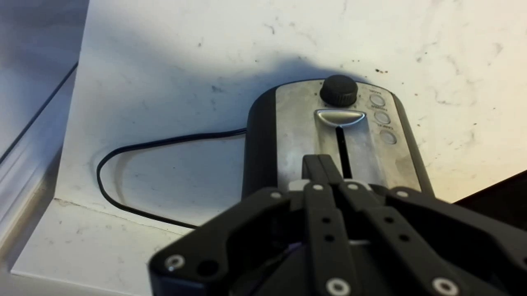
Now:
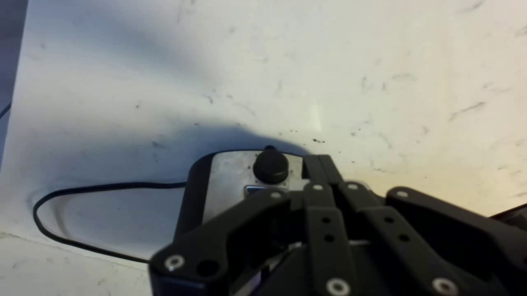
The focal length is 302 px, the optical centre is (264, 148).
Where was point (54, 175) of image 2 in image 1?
[116, 132]
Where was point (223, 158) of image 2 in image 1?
[287, 89]
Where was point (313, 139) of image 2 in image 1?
[376, 70]
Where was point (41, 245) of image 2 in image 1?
[99, 213]
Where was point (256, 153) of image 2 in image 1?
[320, 82]
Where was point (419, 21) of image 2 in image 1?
out of view
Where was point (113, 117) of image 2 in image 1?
[175, 59]
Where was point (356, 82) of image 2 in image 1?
out of view
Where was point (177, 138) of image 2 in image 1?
[236, 80]
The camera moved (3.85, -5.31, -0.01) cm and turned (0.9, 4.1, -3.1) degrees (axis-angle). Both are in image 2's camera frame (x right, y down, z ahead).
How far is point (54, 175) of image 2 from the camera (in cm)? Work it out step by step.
Match in image 1: (116, 132)
Lens distortion: small
Without the rotation = (116, 132) rotated by (-0.9, -4.1, 3.1) degrees = (89, 127)
Shift in y = 127 - 175 = -48 px
Pixels from centre = 127 - 148 = -21 px
Depth = (focal length * move down - pixels from centre * move ahead) / shift = (302 * (-5.31) - (-21) * (-0.01)) / (-48) = (-1603.62 - 0.21) / (-48) = -1603.83 / (-48) = 33.4 cm
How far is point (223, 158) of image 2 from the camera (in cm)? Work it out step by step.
Match in image 1: (287, 89)
Lens distortion: small
Without the rotation = (287, 89) rotated by (-0.9, -4.1, 3.1) degrees = (268, 95)
Shift in y = 95 - 158 = -63 px
Pixels from centre = 95 - 148 = -53 px
Depth = (focal length * move down - pixels from centre * move ahead) / shift = (302 * (-5.31) - (-53) * (-0.01)) / (-63) = (-1603.62 - 0.53) / (-63) = -1604.15 / (-63) = 25.5 cm
